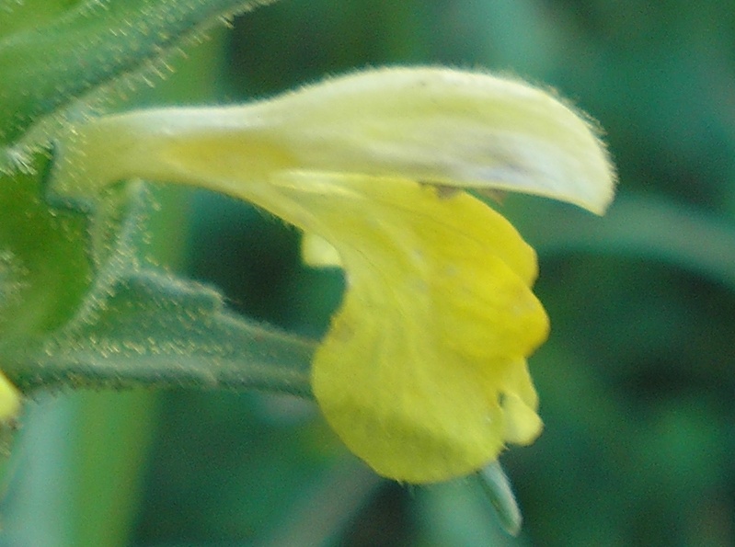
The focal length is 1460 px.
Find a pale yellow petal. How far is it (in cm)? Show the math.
Location: (362, 137)
Endpoints: (63, 142), (597, 137)
Size in pixels = sqrt((597 - 63)^2 + (142 - 137)^2) = 534 px
True size: about 1.6 cm
Depth = focal length * true size / size in pixels = 1460 * 1.6 / 534 = 4.4 cm
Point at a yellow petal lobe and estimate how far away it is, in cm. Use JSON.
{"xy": [422, 326], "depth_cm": 4.4}
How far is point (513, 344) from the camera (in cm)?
4.4
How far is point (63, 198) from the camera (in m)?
0.042
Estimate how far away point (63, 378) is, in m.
0.043
